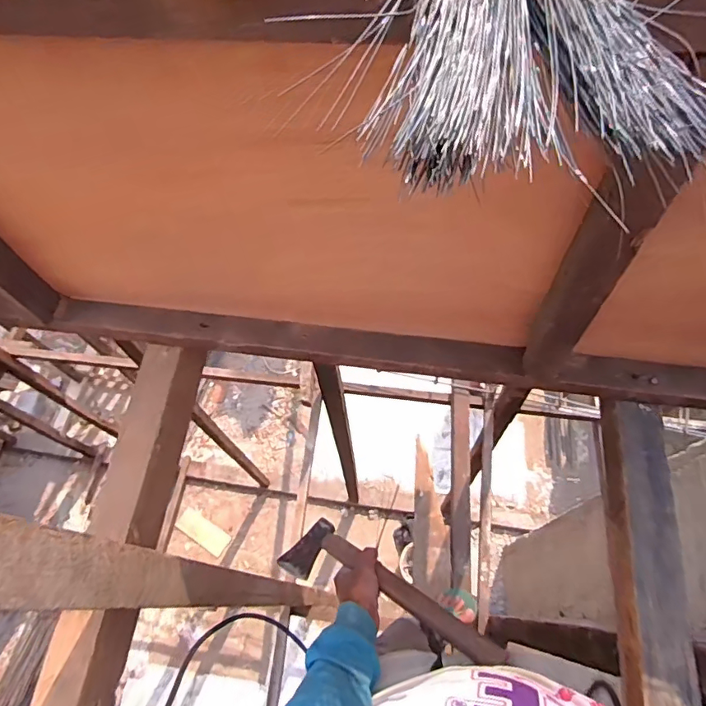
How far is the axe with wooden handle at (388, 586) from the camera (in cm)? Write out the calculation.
Edge pixels: (311, 526), (501, 664)
Actual size ≈ 34.2 cm
Apparent size = √((501 − 311)² + (664 − 526)²) = 235 px
Focal length ≈ 490 px
Distance from the camera = focal length × actual size ÷ apparent size = 490 × 34.2 ÷ 235 = 71.3 cm
